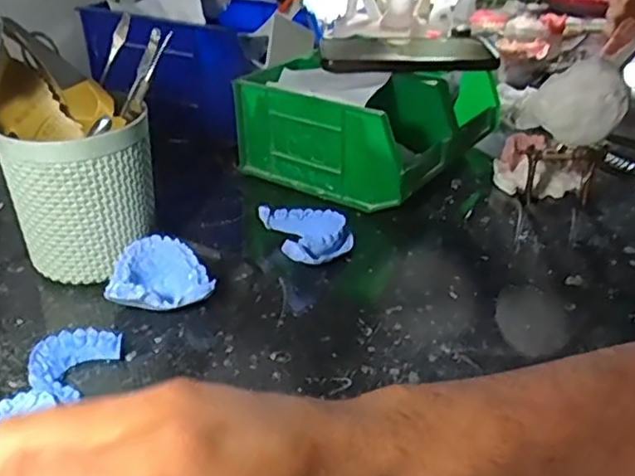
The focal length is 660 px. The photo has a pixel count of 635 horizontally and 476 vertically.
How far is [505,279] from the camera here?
0.464 meters

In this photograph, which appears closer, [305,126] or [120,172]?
[120,172]

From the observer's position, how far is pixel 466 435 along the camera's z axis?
23.7 cm

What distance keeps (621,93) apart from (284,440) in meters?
0.367

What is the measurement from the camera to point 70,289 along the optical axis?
444mm

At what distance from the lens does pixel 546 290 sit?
1.479 ft

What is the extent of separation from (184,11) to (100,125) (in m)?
0.252

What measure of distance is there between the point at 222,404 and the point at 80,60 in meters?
0.570

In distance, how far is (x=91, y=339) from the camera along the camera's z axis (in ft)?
1.265

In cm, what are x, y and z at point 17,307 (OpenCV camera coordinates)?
(-19.9, 4.6, 43.2)

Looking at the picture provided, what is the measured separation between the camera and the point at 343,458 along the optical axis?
0.216 meters

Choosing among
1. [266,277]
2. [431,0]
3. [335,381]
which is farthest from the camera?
[431,0]

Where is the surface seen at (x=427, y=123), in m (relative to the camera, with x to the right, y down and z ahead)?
(0.093, -0.098, 0.561)

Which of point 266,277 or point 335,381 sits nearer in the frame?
point 335,381

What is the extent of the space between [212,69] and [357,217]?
20.6 cm

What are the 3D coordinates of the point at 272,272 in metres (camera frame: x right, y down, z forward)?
(-0.032, 0.024, 0.463)

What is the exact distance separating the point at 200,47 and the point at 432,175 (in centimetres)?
24.5

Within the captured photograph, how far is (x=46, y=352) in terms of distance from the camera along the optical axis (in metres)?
0.376

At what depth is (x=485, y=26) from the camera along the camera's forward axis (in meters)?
1.032

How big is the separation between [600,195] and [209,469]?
0.474 metres

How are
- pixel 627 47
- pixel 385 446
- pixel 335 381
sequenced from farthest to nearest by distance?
pixel 627 47 > pixel 335 381 > pixel 385 446

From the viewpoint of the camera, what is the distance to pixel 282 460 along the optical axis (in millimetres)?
202

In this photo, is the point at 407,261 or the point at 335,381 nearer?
the point at 335,381
